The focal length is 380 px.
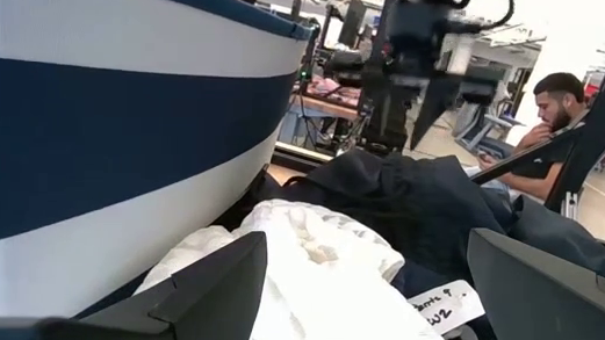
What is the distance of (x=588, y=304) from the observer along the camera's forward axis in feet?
0.188

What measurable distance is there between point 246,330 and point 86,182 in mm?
106

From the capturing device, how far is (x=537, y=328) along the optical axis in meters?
0.070

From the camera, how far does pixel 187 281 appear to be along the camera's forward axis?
75 mm

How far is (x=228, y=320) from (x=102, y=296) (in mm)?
152

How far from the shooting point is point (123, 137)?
0.546ft

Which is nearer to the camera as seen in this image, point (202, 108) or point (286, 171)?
point (202, 108)

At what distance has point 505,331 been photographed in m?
0.082

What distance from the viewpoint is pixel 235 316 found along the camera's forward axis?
0.084 metres

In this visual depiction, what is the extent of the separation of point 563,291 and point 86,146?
0.526 ft

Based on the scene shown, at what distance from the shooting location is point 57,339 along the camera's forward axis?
0.132ft

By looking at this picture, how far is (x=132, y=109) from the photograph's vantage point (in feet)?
0.540

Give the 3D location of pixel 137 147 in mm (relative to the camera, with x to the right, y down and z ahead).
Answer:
(-75, -10, 178)

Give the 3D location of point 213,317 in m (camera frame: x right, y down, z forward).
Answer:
(-0.017, 0.029, 0.074)

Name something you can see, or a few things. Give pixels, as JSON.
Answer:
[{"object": "person", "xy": [556, 96]}]

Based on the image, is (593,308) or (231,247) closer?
(593,308)

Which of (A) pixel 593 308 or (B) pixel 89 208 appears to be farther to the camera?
(B) pixel 89 208

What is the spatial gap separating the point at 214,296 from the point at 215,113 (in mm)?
163
